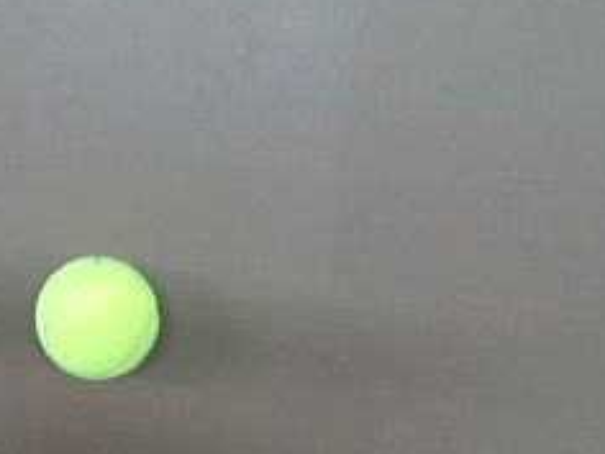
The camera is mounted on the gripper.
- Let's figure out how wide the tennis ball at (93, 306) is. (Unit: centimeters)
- My estimate is 6 centimeters.
